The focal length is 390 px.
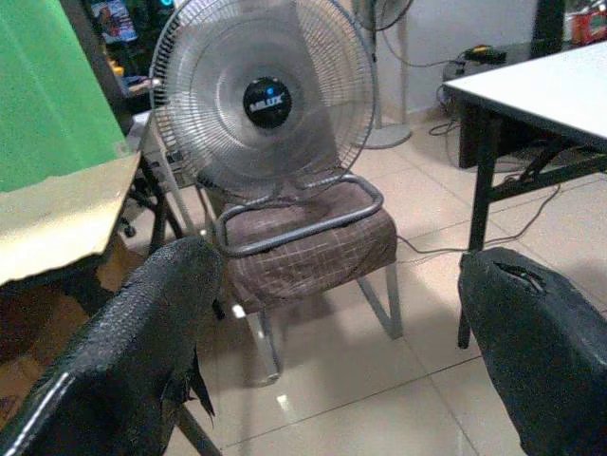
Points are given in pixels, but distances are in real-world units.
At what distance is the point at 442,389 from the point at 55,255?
2.742 feet

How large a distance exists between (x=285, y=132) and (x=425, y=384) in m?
0.674

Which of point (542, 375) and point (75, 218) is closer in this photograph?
point (542, 375)

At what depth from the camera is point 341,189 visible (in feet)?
3.153

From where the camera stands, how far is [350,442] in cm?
85.5

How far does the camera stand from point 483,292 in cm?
8.8

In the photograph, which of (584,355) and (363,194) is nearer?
(584,355)

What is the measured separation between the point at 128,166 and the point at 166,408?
66.3cm

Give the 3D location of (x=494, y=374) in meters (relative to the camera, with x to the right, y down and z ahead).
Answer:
(0.042, 0.032, 0.085)

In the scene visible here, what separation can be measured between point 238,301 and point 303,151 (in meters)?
0.366

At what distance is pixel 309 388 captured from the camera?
98.8cm

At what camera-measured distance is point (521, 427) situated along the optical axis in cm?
7.6

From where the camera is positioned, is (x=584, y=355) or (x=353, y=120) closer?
(x=584, y=355)

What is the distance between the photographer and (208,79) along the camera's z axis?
742 millimetres

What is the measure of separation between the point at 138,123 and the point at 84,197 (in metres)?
0.319

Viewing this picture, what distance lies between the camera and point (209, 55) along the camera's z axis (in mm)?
722

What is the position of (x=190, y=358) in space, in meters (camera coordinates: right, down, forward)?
(-0.024, 0.027, 0.079)

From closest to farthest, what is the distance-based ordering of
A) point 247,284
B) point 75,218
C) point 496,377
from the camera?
point 496,377, point 75,218, point 247,284

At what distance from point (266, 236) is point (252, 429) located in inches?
18.76

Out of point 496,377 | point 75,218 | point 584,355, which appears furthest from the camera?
point 75,218

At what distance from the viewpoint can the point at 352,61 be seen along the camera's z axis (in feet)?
2.608

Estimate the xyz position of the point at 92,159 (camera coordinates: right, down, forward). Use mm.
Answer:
(-392, -129, 700)

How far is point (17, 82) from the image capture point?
62.3 centimetres
